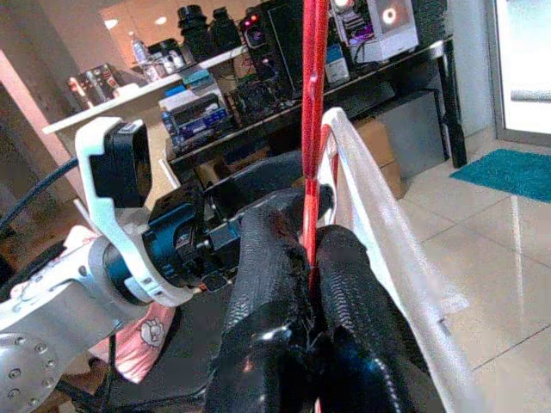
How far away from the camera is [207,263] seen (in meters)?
0.20

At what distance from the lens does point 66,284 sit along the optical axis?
0.22 meters

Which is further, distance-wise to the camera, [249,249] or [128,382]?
[128,382]

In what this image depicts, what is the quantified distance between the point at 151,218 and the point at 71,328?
0.09m

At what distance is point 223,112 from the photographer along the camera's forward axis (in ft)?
4.85

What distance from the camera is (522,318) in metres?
0.97

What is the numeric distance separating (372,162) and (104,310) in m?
0.20

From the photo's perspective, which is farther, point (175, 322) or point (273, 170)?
point (175, 322)

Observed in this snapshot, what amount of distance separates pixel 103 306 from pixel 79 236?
84.1 cm

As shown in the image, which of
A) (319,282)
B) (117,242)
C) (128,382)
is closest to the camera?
(319,282)

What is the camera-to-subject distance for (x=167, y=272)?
0.687 ft

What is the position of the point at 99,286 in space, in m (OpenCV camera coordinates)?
(-0.112, 0.054, 0.219)

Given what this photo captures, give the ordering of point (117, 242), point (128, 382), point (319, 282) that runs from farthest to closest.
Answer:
point (128, 382), point (117, 242), point (319, 282)

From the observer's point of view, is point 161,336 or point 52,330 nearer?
point 52,330

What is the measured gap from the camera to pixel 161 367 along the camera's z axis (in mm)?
900

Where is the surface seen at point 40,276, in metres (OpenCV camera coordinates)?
(-0.161, 0.051, 0.235)

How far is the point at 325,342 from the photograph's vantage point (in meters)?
0.06

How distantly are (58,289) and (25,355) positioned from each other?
43mm

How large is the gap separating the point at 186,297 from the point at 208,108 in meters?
1.35

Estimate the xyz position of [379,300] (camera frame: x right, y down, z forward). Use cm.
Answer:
(1.9, 1.8, 6.4)

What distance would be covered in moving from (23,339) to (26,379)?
0.081 ft

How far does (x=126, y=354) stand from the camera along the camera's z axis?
89.7cm

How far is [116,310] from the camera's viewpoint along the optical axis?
231mm
